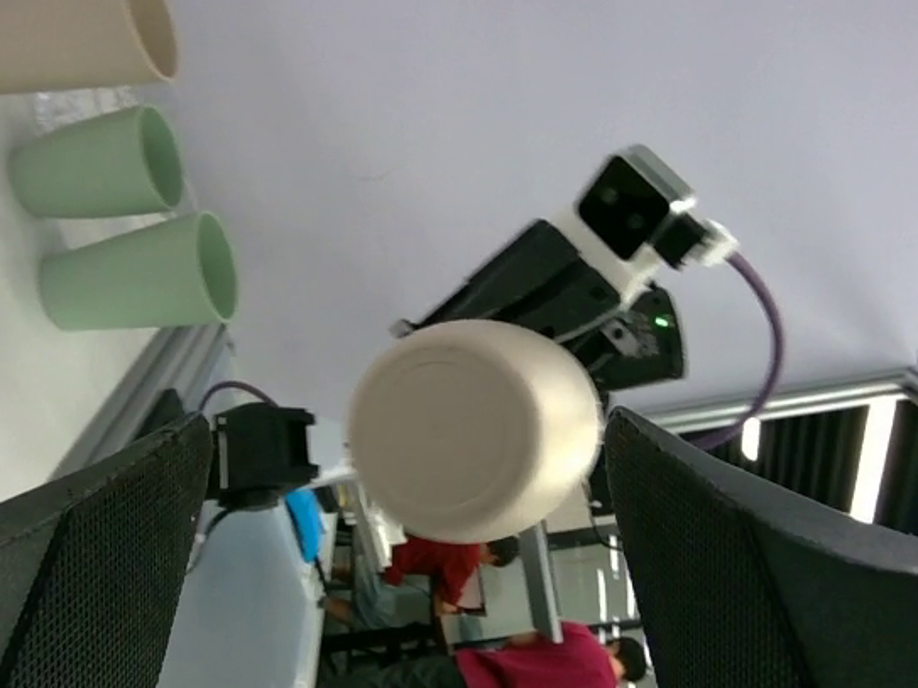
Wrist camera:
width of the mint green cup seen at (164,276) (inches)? 2.8
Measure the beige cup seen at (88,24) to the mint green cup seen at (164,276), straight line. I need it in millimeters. 168
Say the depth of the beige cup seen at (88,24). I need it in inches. 16.5
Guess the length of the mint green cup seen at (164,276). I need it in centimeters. 14.3
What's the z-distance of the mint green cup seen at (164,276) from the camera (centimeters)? 47.0
